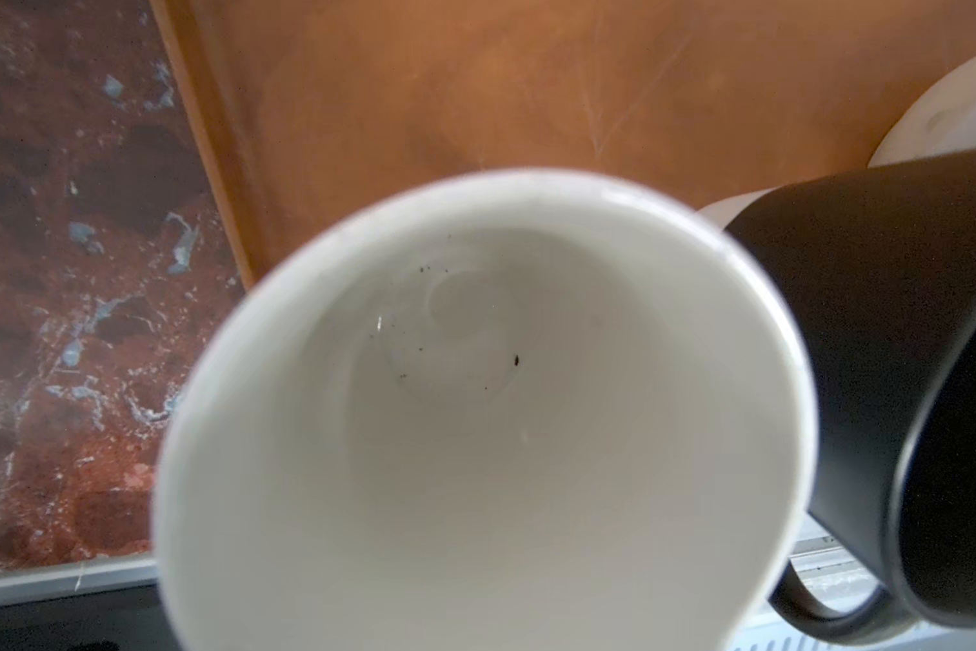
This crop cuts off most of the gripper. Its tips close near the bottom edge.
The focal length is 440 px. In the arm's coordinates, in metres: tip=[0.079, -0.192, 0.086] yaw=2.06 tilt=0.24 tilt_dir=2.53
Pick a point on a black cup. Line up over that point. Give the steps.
Black cup: pixel (949, 269)
Going straight down, the gripper lands at: (456, 450)
Offset right in the picture ≈ 0.064 m
Offset up in the picture ≈ 0.074 m
Picture right, in the arm's axes = (cos(yaw), sin(yaw)) = (cos(2.06), sin(2.06)) = (-0.470, 0.883)
Picture up, in the arm's axes = (-sin(yaw), cos(yaw)) = (-0.883, -0.470)
Move = offset right × picture right + offset up × picture up = 0.064 × (-0.470, 0.883) + 0.074 × (-0.883, -0.470) = (-0.095, 0.022) m
Goal = tip + move = (0.079, -0.192) + (-0.095, 0.022) = (-0.016, -0.170) m
Distance to move = √((-0.095)² + 0.022²) = 0.098 m
Lined up to begin with (within 0.02 m)? 0.098 ≥ 0.02, so no
